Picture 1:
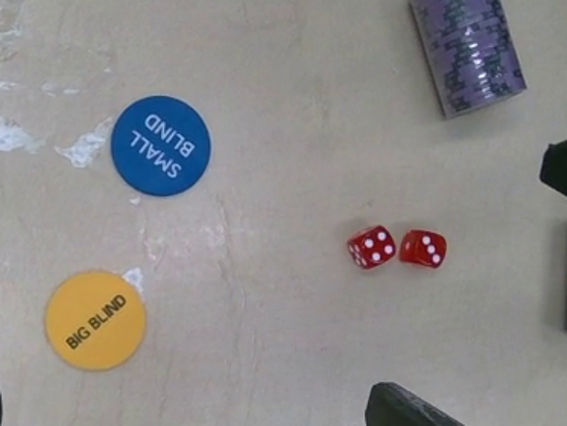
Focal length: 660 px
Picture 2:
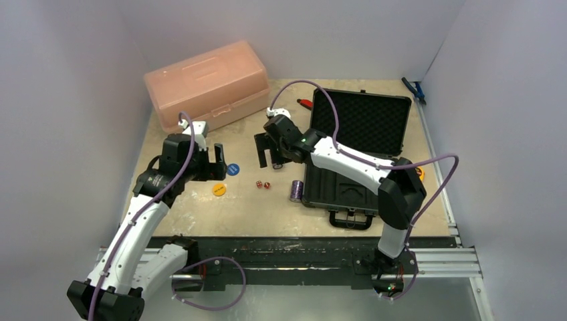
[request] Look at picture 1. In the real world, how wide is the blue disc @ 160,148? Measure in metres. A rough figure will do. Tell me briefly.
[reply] 0.05 metres or so.
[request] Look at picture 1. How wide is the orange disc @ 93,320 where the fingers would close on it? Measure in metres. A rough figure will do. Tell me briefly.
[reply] Something like 0.05 metres.
